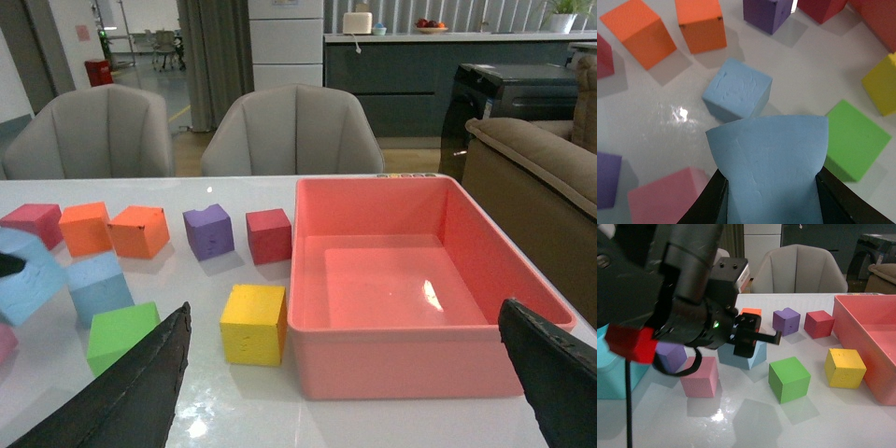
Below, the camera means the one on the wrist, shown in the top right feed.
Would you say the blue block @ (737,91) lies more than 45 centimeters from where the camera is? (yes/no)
No.
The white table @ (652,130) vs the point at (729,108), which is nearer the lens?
the point at (729,108)
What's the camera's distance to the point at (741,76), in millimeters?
It's 209 millimeters away.
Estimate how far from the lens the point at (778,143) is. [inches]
It's 3 inches away.
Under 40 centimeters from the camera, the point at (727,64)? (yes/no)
Yes.
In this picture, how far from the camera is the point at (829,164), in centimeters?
Close to 18 centimeters.
